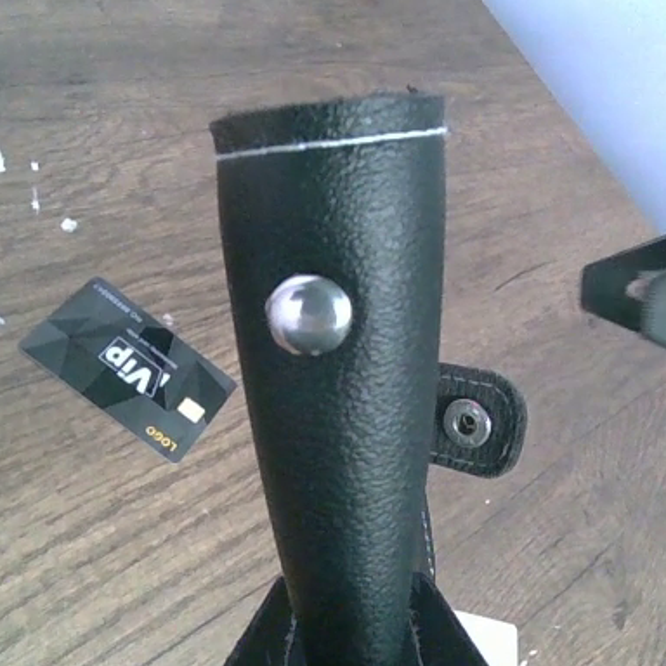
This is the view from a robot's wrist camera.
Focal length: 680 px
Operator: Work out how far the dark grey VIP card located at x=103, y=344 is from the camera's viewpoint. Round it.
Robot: Relative to the camera, the dark grey VIP card located at x=103, y=344 sits at a depth of 31 cm.
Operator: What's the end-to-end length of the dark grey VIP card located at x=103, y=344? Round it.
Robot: The longest measurement of the dark grey VIP card located at x=103, y=344 is around 8 cm.
